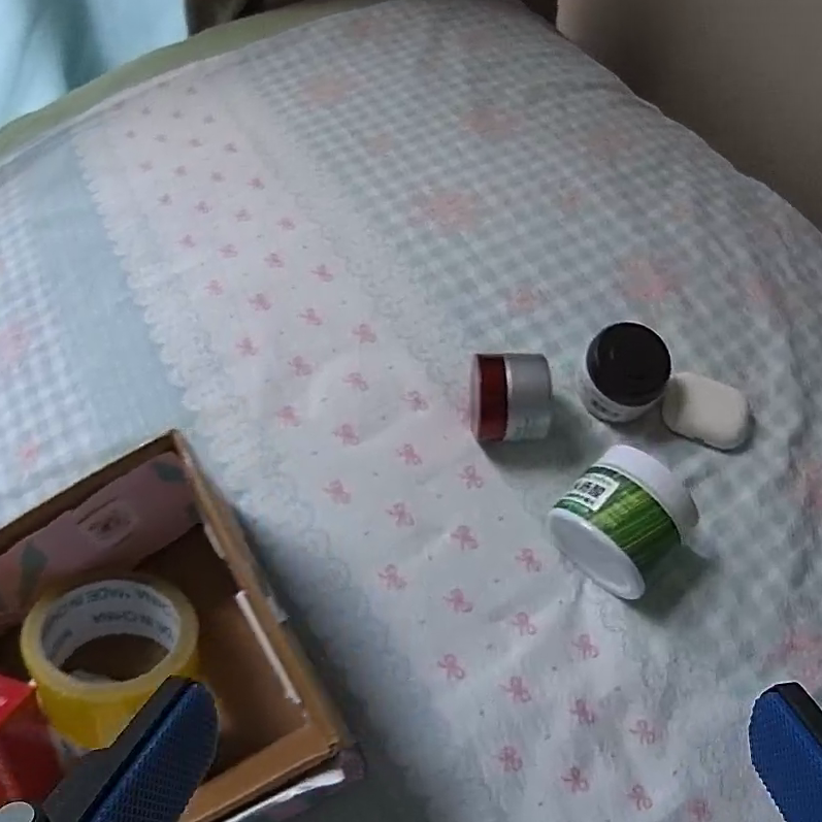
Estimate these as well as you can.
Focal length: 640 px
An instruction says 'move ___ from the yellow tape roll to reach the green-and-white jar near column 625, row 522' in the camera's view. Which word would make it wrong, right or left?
Left
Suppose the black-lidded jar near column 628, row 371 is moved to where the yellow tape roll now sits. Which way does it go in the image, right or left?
Left
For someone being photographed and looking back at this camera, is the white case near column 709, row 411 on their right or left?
Left
